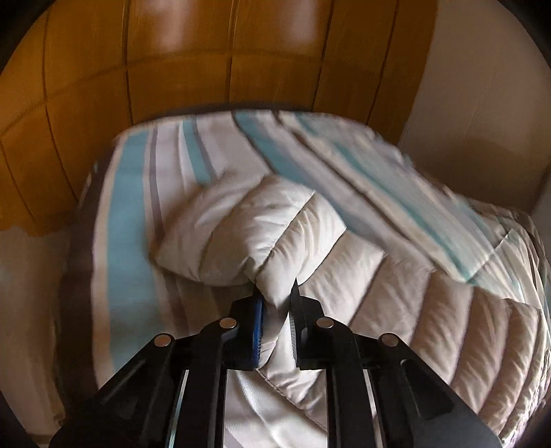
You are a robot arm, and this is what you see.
Question: The surface at (201, 377) vs the surface at (197, 116): is the first one nearer the camera? True or false?
Answer: true

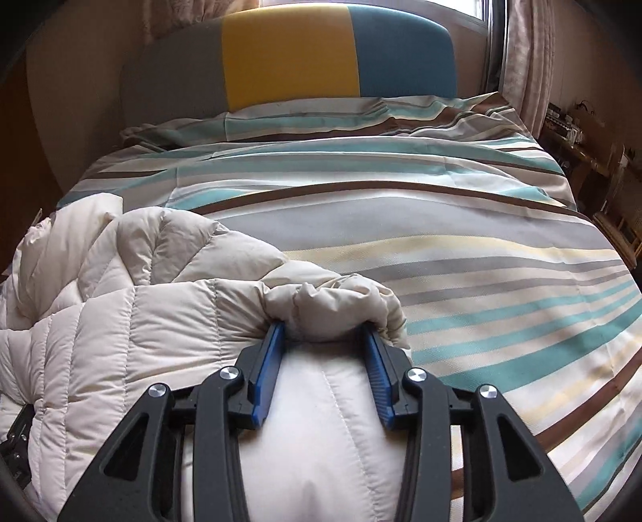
Question: The surface at (350, 117) vs the surface at (496, 364): is the first one nearer the camera? True or false?
Answer: false

